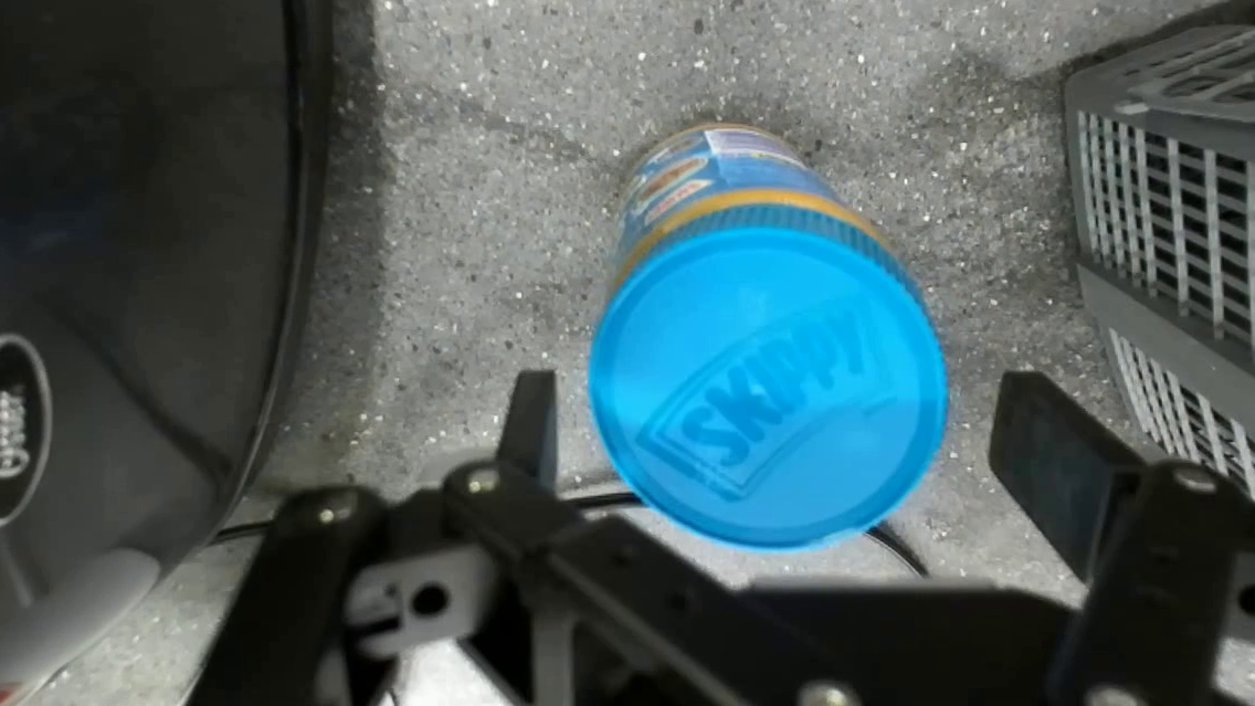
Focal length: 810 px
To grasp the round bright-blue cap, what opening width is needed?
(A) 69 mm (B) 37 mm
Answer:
A
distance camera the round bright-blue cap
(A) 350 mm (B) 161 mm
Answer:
B
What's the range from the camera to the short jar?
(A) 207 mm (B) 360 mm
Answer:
A
